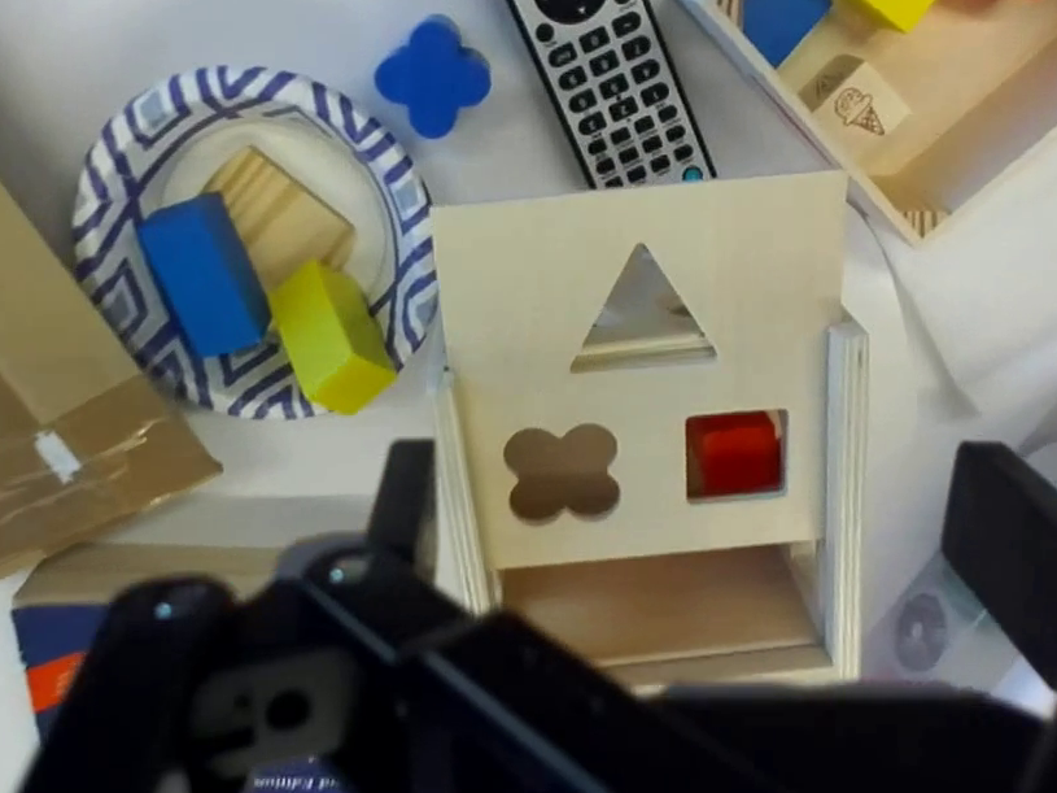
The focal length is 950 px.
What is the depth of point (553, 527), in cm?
32.3
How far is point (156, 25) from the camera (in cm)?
38.1
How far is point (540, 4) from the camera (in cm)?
36.1
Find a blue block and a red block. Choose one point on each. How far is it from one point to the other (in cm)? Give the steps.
Blue block: pixel (435, 78), depth ≈ 35.3 cm
Red block: pixel (739, 453), depth ≈ 32.2 cm
Gap in the image plane ≈ 17.2 cm
Depth gap = 35.3 - 32.2 = 3.1 cm
Distance = √(gap in the image plane² + depth gap²) = √(17.2² + 3.1²) = 17.5 cm
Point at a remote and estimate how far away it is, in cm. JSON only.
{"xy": [599, 39], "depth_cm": 36.6}
